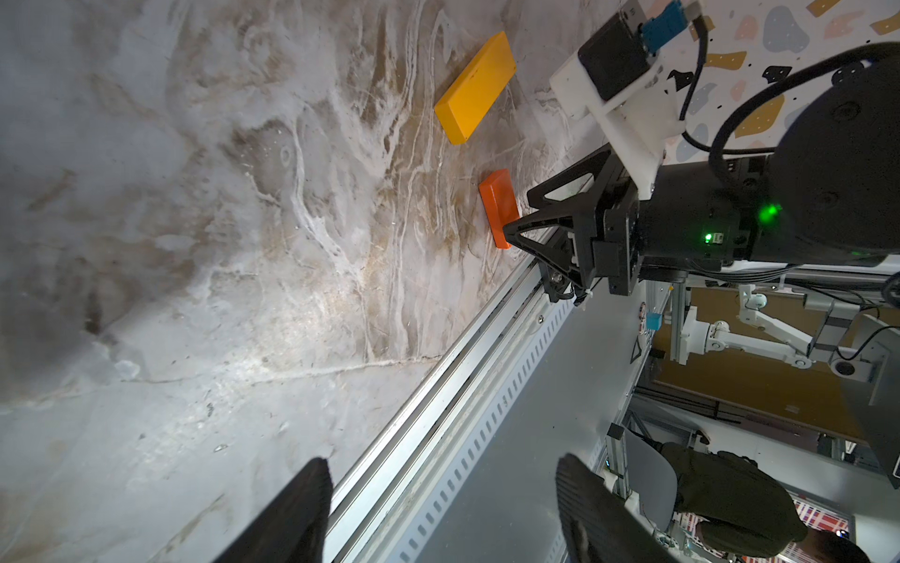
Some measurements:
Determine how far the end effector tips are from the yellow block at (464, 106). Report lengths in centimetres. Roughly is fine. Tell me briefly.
It's 22 centimeters.
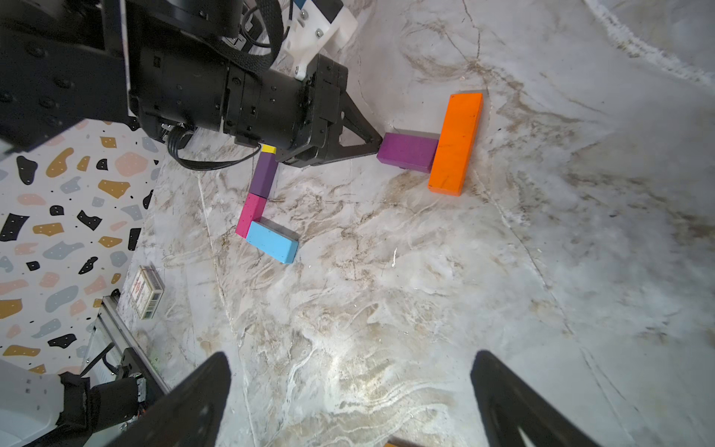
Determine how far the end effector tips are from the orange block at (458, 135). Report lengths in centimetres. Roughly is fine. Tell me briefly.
It's 21 centimeters.
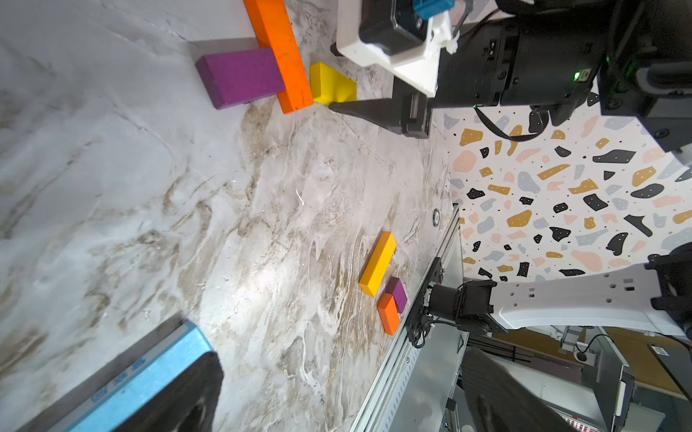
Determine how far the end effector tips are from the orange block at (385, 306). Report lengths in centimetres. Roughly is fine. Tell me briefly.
It's 29 centimeters.
